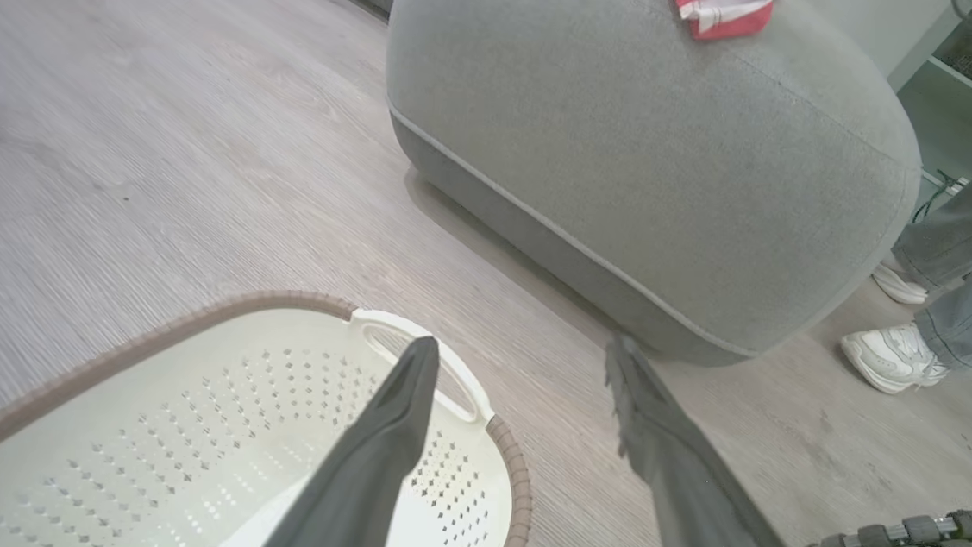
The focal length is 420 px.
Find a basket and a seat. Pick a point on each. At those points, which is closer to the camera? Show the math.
Basket: pixel (159, 431), depth ≈ 25.2 cm
Seat: pixel (641, 173), depth ≈ 41.3 cm
Compare the depths: 25.2 < 41.3
Answer: basket
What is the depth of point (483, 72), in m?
0.443
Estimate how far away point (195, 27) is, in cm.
73.0
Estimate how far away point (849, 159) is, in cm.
33.8
